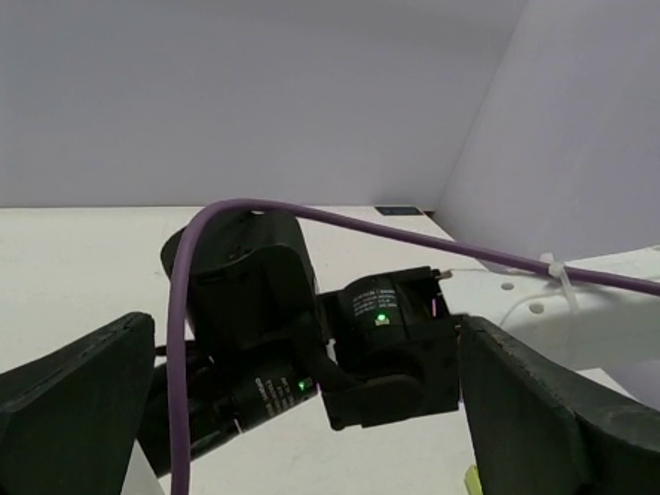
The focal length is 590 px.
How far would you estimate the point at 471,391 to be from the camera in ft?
0.440

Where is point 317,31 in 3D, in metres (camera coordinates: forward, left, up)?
(0.876, 0.019, 0.321)

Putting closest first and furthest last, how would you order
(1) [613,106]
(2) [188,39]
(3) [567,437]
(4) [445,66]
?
(3) [567,437] → (2) [188,39] → (1) [613,106] → (4) [445,66]

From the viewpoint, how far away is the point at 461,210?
1.199 meters

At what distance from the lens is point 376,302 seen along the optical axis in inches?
12.81

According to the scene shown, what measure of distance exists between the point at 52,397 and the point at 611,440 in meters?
0.084

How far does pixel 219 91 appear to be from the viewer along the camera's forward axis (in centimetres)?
85.3

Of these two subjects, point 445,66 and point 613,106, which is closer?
point 613,106

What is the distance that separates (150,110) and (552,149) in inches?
26.25

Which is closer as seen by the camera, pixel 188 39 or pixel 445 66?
pixel 188 39

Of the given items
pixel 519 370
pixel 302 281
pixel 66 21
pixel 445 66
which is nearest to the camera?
pixel 519 370

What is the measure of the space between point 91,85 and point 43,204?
0.614ft

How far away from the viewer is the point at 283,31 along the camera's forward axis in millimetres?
850

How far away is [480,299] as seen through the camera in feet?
1.047

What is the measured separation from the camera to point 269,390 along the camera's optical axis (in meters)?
0.307

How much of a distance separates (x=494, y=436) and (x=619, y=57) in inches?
37.71

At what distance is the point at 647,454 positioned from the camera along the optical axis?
0.203 ft

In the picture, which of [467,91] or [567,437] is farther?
[467,91]

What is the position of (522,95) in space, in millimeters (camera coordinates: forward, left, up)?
(1062, -349, 274)

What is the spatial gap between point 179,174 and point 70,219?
173mm

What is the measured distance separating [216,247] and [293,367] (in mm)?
77

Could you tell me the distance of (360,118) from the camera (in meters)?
1.015

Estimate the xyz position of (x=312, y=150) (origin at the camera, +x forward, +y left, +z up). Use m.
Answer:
(1.003, 0.029, 0.165)
